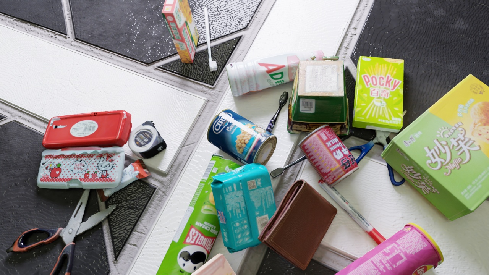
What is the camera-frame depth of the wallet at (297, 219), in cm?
57.7
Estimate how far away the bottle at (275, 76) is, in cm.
71.1
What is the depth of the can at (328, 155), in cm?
61.2
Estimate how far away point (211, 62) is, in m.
0.789
